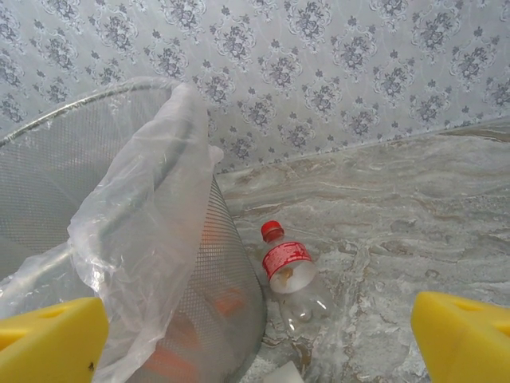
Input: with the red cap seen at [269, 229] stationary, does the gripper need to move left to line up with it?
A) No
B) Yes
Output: A)
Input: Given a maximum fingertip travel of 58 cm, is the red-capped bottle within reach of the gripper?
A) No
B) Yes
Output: B)
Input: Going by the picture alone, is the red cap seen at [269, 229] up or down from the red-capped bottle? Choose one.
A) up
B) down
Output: A)
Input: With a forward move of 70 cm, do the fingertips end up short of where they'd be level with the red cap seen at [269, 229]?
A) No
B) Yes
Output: A)
